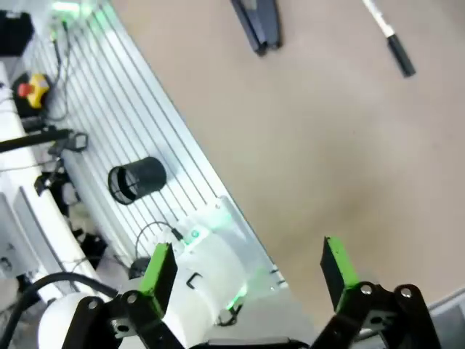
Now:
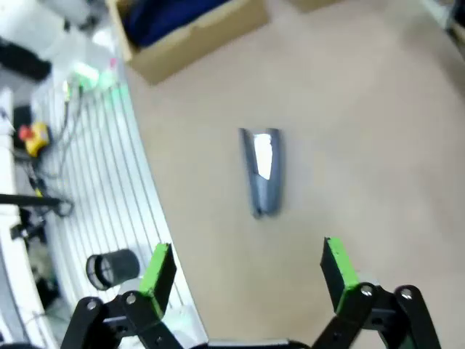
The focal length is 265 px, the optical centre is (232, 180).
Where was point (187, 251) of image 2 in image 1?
[198, 121]
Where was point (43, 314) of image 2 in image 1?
[84, 259]
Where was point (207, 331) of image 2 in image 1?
[241, 210]
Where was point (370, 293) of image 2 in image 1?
on the gripper
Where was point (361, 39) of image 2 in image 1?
out of view
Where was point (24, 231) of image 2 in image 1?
[47, 181]
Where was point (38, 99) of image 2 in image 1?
[29, 57]
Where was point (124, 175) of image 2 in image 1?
[127, 84]
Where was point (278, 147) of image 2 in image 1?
out of view
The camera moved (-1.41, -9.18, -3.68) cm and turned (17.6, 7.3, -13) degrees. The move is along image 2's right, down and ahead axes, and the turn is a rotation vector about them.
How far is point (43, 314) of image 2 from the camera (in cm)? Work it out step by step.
Same point in image 1: (84, 259)
Lens distortion: too large to triangulate
Estimated depth ≈ 54.2 cm
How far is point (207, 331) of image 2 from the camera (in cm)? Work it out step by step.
Same point in image 1: (241, 210)
Lens distortion: too large to triangulate
Estimated depth ≈ 36.4 cm
